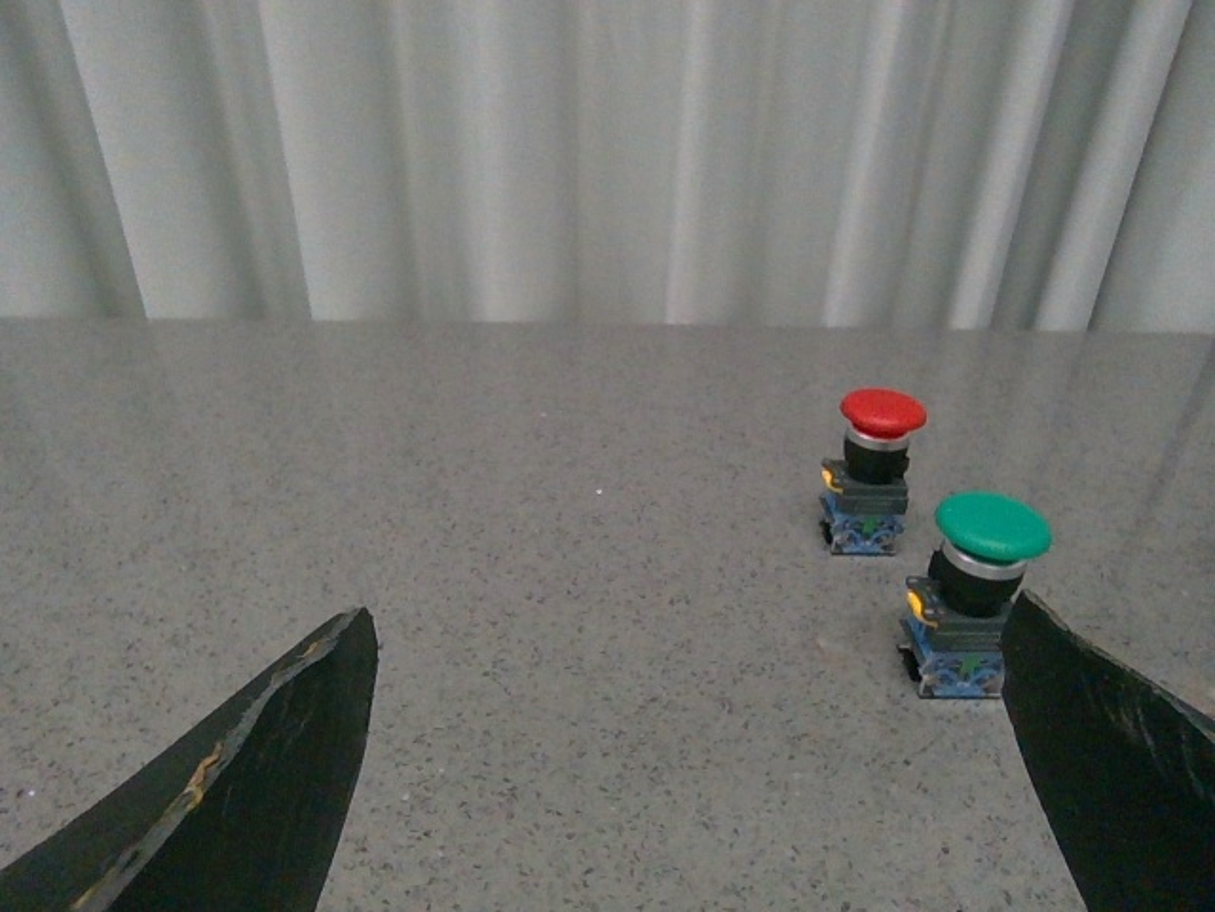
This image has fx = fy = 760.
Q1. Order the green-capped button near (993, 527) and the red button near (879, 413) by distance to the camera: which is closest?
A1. green-capped button

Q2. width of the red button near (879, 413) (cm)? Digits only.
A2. 3.6

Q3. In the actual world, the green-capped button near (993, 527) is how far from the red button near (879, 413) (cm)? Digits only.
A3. 9.1

